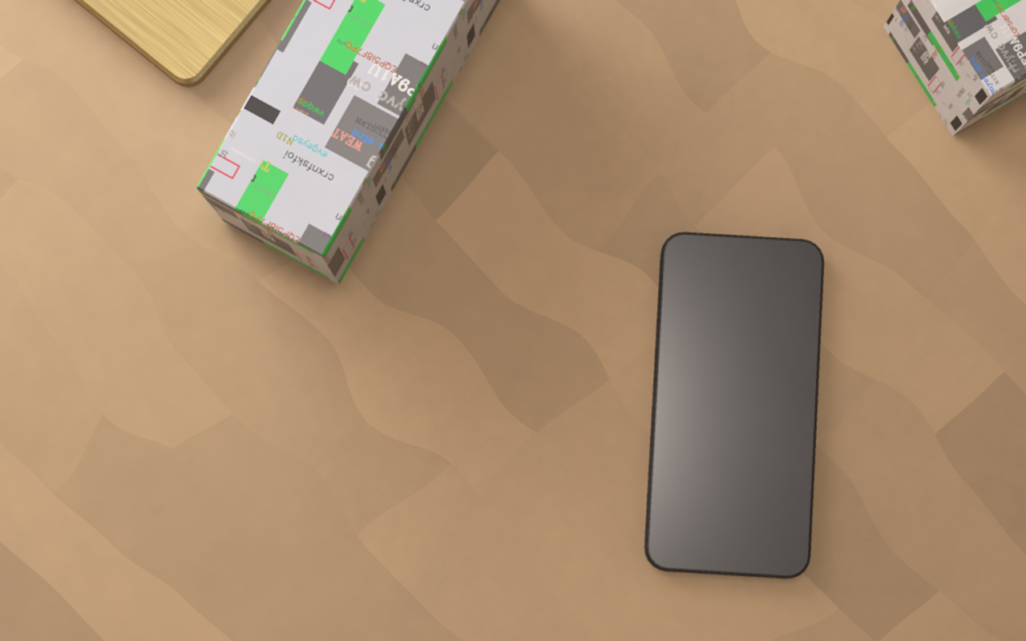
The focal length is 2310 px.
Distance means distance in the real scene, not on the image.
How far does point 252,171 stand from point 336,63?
0.06 m

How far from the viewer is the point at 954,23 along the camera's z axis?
1019 mm

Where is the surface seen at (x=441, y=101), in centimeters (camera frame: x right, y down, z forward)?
(-3.4, -10.5, 110.4)

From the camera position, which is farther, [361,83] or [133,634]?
[133,634]

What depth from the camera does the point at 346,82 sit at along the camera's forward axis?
101.5cm

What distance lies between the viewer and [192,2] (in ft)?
3.63

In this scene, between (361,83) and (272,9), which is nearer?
(361,83)

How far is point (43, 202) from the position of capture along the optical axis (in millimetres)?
1107

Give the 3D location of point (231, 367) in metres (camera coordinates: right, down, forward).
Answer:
(-0.134, 0.022, 1.097)

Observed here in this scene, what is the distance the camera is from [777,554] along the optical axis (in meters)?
1.08

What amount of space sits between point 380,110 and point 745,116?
0.20 meters

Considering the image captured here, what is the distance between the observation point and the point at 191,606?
1.08 meters

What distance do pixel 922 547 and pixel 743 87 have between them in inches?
9.24

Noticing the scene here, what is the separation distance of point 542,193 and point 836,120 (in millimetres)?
146

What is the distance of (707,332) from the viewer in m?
1.09

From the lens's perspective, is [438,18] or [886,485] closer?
[438,18]

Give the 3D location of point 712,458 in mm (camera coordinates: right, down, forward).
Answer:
(94, 65, 1083)

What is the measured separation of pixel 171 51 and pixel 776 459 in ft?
1.14

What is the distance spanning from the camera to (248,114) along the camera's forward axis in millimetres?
1014

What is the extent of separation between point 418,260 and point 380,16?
0.14m

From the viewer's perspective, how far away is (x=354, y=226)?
3.446 ft
